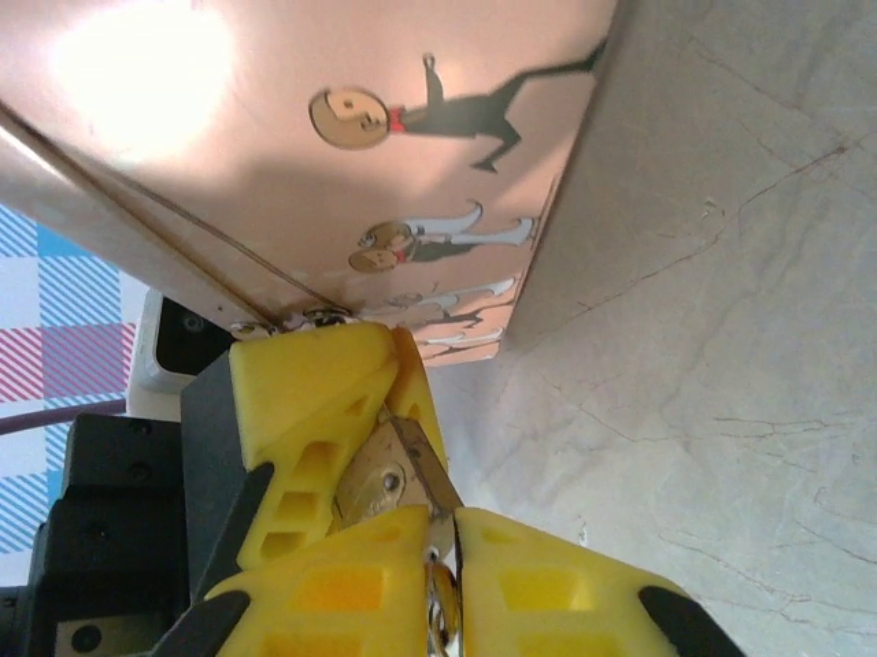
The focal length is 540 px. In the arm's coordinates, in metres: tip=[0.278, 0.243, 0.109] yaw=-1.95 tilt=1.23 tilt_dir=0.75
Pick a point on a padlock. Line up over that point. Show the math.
Padlock: pixel (389, 477)
Where the gripper would land: (817, 466)
Gap right in the image: about -0.021 m
Gap up in the image: about 0.004 m
Image right, in the arm's axes = (cos(yaw), sin(yaw)) = (cos(-1.95), sin(-1.95)) = (-0.370, -0.929)
Image up, in the arm's axes = (-sin(yaw), cos(yaw)) = (0.929, -0.370)
Move = gap right * image right + gap up * image up = -0.021 * (-0.370, -0.929) + 0.004 * (0.929, -0.370) = (0.011, 0.018) m
Goal = tip + move = (0.278, 0.243) + (0.011, 0.018) = (0.289, 0.261) m
Distance to move = sqrt(0.011^2 + 0.018^2) = 0.021 m
Lined up already (within 0.02 m)? 0.021 >= 0.02, so no
